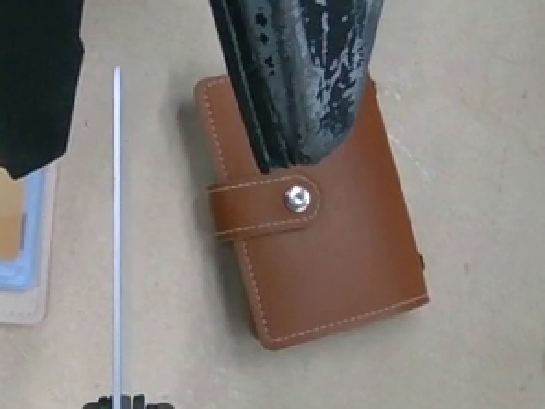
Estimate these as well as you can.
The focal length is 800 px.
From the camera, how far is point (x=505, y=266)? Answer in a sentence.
From the viewpoint of this photo, point (x=505, y=266) is 364 millimetres away.

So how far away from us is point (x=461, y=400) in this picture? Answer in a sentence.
From the look of it, point (x=461, y=400) is 348 millimetres from the camera.

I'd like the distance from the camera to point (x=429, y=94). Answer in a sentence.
Point (x=429, y=94) has a depth from the camera of 359 millimetres.

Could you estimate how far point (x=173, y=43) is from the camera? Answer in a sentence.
In camera coordinates, point (x=173, y=43) has a depth of 316 millimetres.

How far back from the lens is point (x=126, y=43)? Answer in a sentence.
The camera is separated from point (x=126, y=43) by 309 millimetres.

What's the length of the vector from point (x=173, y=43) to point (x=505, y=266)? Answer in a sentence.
The real-world distance between point (x=173, y=43) and point (x=505, y=266) is approximately 172 millimetres.

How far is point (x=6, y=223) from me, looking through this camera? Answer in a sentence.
The z-distance from the camera to point (x=6, y=223) is 275 millimetres.

